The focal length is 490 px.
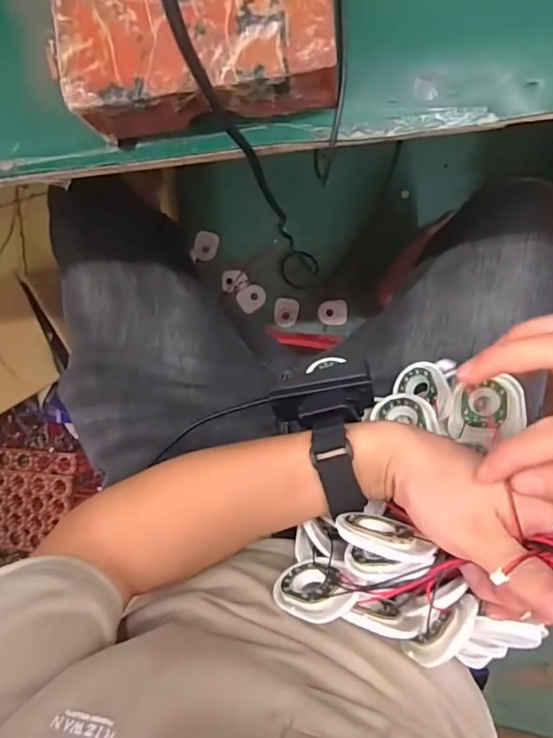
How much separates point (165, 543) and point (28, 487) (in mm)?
603

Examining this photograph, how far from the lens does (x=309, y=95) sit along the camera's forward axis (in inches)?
9.42

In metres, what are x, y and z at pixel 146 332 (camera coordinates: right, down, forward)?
(-0.120, -0.034, 0.449)

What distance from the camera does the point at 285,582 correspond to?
0.311 m

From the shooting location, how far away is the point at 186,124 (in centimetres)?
26.1

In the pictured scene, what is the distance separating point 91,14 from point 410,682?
0.394 meters

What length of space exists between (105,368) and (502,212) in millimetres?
414

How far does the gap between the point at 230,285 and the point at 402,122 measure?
0.772 m

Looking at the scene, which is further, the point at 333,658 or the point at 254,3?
the point at 333,658

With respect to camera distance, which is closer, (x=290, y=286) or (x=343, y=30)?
(x=343, y=30)

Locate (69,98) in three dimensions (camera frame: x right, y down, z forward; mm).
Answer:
(-98, -128, 231)

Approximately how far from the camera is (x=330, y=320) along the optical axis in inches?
38.99

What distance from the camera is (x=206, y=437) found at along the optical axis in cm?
40.8

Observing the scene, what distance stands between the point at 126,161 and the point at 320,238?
725 mm

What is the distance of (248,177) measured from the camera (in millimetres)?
943

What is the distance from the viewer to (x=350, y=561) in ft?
1.001

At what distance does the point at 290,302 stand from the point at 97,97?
768mm

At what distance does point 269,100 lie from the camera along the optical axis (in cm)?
24.2

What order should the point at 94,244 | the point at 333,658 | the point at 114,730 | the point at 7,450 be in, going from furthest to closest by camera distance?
the point at 7,450, the point at 94,244, the point at 333,658, the point at 114,730

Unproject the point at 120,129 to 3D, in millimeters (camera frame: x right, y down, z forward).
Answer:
(-83, -127, 258)

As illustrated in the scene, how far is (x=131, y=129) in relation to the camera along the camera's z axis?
26.1 centimetres

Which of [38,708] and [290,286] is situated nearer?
[38,708]

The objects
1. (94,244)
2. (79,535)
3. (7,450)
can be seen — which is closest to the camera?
(79,535)
